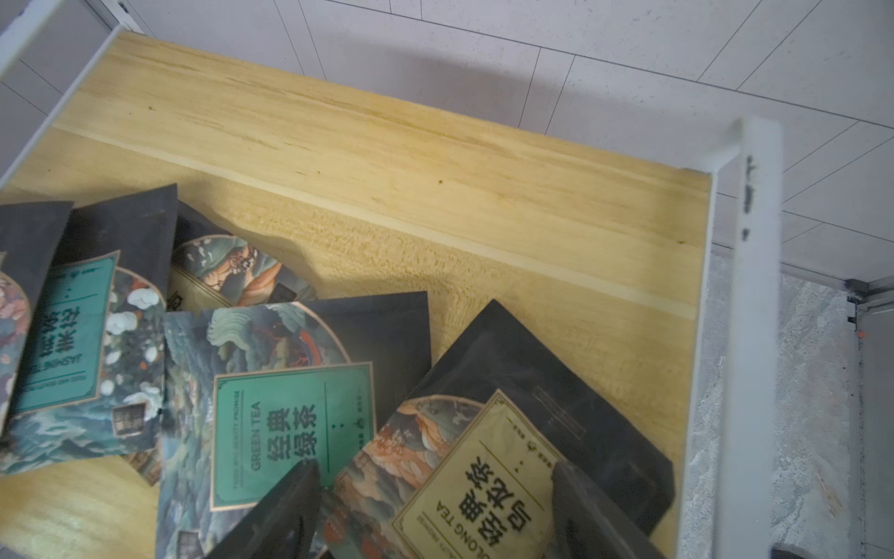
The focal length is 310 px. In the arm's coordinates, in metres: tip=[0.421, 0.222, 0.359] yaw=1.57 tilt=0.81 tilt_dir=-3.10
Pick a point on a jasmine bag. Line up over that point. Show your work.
Jasmine bag: at (73, 334)
Going straight down, the gripper lands at: (435, 475)
Error right in the picture ≈ -0.125 m
Error up in the picture ≈ 0.040 m
Picture right, in the arm's axes = (cos(yaw), sin(yaw)) = (cos(1.57), sin(1.57)) = (0.001, 1.000)
Picture up, in the arm's axes = (-sin(yaw), cos(yaw)) = (-1.000, 0.001)
Move = error right × picture right + error up × picture up = -0.125 × (0.001, 1.000) + 0.040 × (-1.000, 0.001) = (-0.040, -0.125) m
New position = tip + move = (0.421, 0.222) + (-0.040, -0.125) = (0.381, 0.097) m
Distance to move = √((-0.040)² + (-0.125)²) = 0.131 m
Lined up before the move (within 0.02 m)? 0.131 ≥ 0.02, so no
